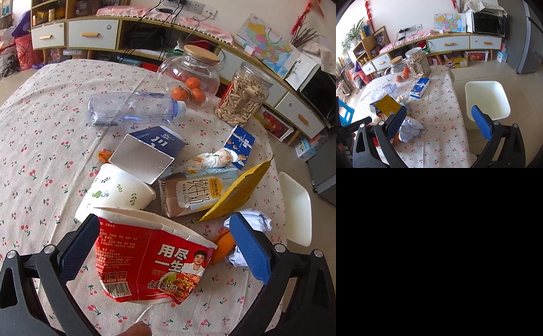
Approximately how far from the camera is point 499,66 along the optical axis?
86.6 cm

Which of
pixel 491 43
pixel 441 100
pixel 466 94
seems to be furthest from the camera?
pixel 491 43

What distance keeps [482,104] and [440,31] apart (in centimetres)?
88.8

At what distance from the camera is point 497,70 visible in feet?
2.716

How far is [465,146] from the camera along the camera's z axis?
17.3cm

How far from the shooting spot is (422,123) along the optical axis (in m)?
0.250

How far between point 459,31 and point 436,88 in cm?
87.6

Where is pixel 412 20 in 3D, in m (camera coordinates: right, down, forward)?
(-0.379, -0.898, 0.793)

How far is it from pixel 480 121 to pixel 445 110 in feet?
0.682

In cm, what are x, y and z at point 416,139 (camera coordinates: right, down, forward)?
(-7.6, 18.2, 21.0)

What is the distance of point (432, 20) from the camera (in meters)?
0.816

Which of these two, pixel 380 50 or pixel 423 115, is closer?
pixel 423 115

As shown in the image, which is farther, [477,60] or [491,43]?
[477,60]

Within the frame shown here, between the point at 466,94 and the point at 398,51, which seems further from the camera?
the point at 398,51

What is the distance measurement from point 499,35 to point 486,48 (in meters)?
0.289

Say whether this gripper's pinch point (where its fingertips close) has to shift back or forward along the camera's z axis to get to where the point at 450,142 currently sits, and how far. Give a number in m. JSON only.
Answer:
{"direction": "forward", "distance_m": 0.066}

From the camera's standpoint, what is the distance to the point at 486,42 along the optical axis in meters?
0.761

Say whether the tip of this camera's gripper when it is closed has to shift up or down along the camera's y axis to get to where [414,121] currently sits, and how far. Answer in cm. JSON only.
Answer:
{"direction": "down", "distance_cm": 7.3}

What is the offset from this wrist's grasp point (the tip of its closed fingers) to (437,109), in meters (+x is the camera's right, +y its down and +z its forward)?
(-0.009, 0.055, 0.155)

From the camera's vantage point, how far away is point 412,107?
12.05 inches

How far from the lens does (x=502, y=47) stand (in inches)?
31.25

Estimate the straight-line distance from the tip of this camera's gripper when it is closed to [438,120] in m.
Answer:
0.150

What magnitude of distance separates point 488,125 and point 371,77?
1892 millimetres

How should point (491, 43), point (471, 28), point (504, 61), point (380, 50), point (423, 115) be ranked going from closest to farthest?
point (423, 115) → point (471, 28) → point (491, 43) → point (504, 61) → point (380, 50)

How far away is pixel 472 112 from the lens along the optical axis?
0.337 feet

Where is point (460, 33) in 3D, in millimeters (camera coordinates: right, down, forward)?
(245, -612, 790)

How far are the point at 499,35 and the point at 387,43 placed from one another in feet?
5.413
